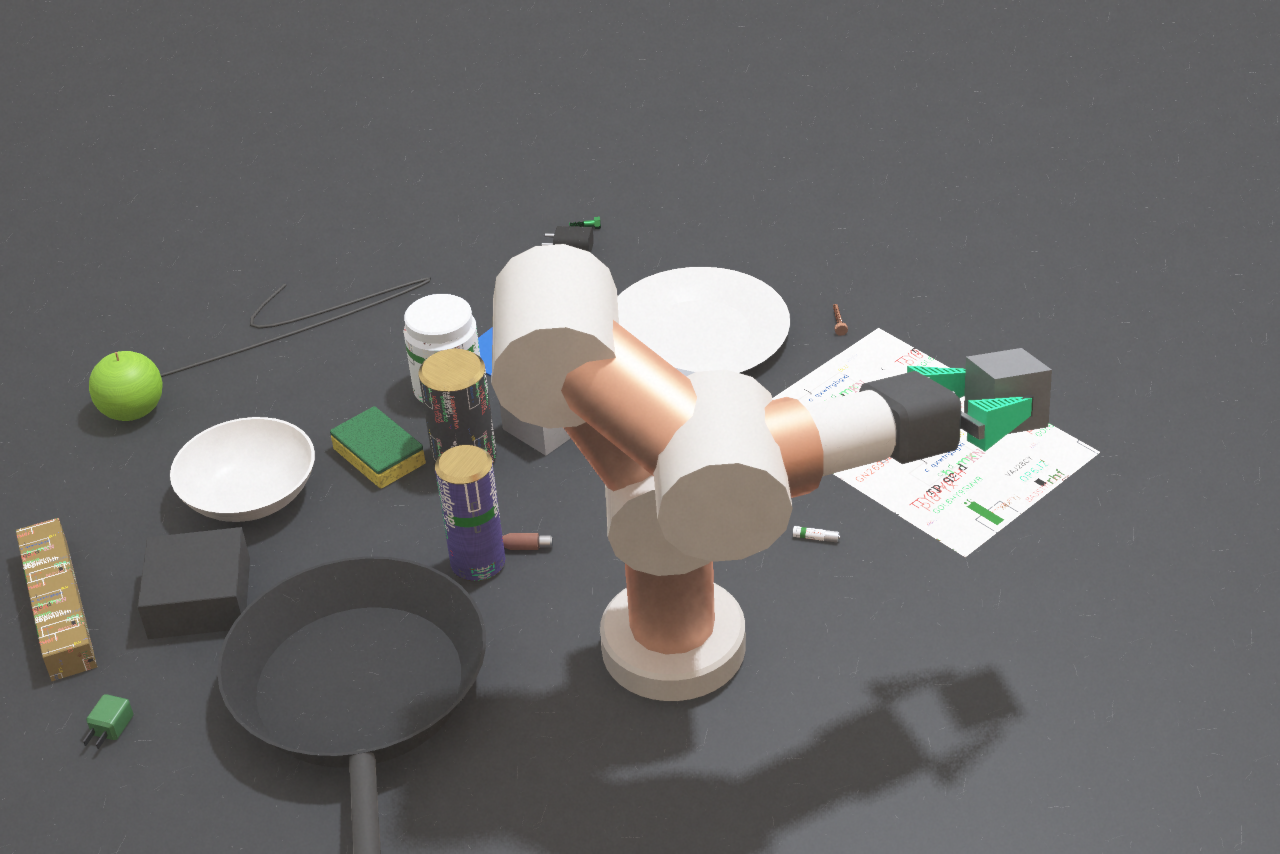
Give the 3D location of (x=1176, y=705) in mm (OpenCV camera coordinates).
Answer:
(468, 243, 1653)

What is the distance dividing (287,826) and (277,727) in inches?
4.28

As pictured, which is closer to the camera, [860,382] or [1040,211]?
[860,382]

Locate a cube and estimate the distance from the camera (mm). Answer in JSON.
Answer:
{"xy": [1010, 382], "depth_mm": 1519}

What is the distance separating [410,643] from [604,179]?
78.9cm

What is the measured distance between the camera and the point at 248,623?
1733mm

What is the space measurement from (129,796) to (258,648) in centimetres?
17.9

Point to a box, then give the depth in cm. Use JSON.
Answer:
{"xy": [55, 600], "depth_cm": 177.3}

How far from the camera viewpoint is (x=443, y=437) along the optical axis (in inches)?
74.36

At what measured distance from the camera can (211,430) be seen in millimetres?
1939

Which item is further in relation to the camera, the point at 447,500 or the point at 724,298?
the point at 724,298

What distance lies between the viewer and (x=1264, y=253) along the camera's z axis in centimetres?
214.8

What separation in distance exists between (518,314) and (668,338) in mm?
644

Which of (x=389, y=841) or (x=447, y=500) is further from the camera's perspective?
(x=447, y=500)

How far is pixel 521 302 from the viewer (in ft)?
4.774

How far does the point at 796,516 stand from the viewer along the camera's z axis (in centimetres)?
185.9

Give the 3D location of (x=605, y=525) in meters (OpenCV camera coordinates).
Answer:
(-0.034, 0.097, 1.863)

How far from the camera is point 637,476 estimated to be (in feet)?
5.056

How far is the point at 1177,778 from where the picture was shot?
1.593 meters
